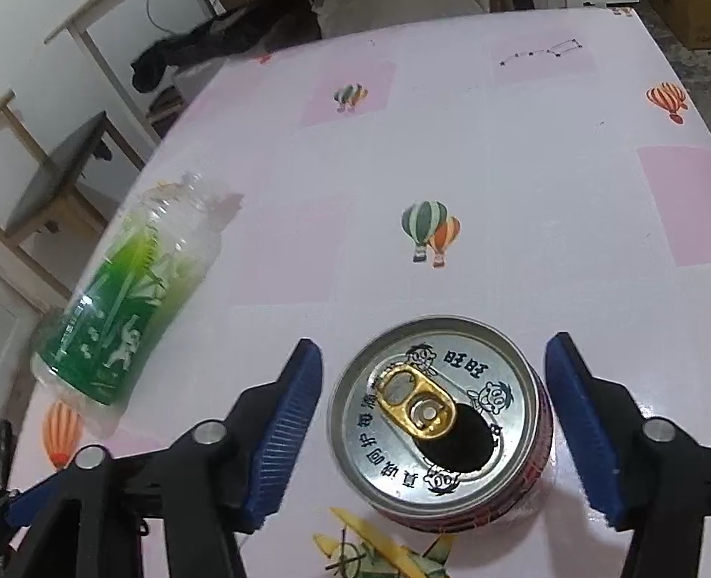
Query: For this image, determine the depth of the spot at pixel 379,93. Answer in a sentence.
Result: From the lens, the spot at pixel 379,93 is about 39.4 cm away.
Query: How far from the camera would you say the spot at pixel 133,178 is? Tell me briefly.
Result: The spot at pixel 133,178 sits 157.3 cm from the camera.
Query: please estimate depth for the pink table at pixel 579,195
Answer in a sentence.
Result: The depth of the pink table at pixel 579,195 is 23.7 cm.
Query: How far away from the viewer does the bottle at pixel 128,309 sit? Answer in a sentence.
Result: The camera is separated from the bottle at pixel 128,309 by 28.7 cm.
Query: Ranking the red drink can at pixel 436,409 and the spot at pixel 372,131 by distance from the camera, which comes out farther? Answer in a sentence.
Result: Of the red drink can at pixel 436,409 and the spot at pixel 372,131, the one farther from the camera is the spot at pixel 372,131.
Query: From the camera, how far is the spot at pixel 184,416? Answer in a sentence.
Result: Along the camera's viewing axis, the spot at pixel 184,416 is 26.6 cm out.
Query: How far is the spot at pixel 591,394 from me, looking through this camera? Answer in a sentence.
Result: In this image, the depth of the spot at pixel 591,394 is roughly 8.2 cm.
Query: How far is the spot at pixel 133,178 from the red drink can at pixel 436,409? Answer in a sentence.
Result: From the spot at pixel 133,178 to the red drink can at pixel 436,409 it is 179.5 cm.
